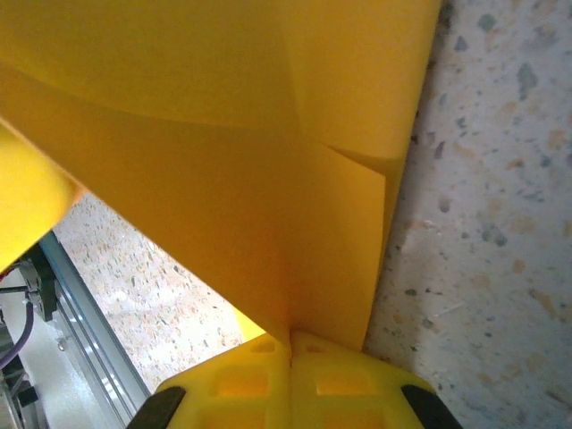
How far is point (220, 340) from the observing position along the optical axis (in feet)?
0.40

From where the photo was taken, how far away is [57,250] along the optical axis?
0.888 ft

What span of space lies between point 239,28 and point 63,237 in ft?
0.78

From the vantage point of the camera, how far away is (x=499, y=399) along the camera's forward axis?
0.06m

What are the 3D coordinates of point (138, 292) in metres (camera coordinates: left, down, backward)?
(0.071, 0.036, -0.167)

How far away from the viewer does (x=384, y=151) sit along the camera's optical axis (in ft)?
0.20

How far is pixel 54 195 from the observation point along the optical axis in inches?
2.23

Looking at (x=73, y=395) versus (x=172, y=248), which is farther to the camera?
(x=73, y=395)

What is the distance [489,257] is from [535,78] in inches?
1.06

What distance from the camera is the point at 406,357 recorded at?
0.234 ft

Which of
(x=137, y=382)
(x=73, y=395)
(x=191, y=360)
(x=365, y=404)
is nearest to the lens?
(x=365, y=404)

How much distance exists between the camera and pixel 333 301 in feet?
0.26

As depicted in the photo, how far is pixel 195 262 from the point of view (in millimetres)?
69

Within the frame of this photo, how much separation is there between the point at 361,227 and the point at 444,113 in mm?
25

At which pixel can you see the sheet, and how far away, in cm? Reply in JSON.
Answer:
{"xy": [224, 134], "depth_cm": 6.9}

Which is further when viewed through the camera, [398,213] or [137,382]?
[137,382]

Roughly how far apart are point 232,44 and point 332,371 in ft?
0.22

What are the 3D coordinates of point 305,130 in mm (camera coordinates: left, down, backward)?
(-4, -17, -69)
